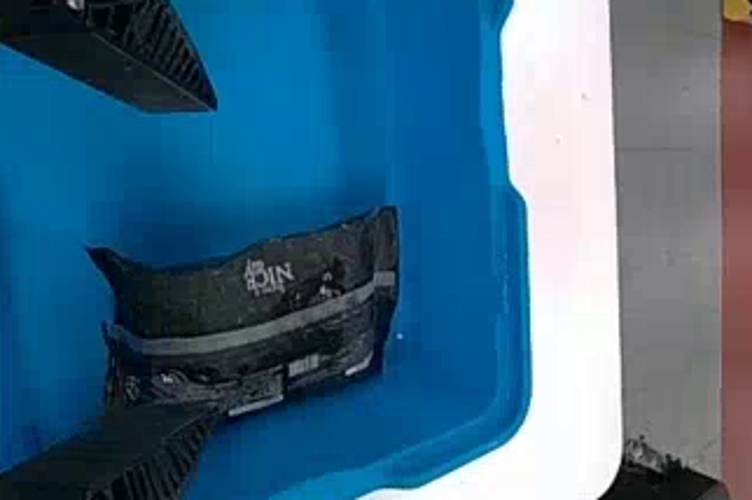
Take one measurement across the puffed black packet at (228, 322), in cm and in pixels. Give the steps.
Real span ≈ 13.7 cm
Edges: (105, 340), (396, 299)
Span in the image = √((396 - 105)² + (340 - 299)²) = 294 px
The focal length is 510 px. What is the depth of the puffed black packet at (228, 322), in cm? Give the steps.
Distance from the camera = focal length · real span / span in the image = 510 · 13.7 / 294 = 23.8 cm
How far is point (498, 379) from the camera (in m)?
0.254
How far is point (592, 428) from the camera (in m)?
0.421
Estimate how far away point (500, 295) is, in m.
0.247
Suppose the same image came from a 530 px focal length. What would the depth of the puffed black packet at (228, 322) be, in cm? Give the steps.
Distance from the camera = focal length · real span / span in the image = 530 · 13.7 / 294 = 24.7 cm
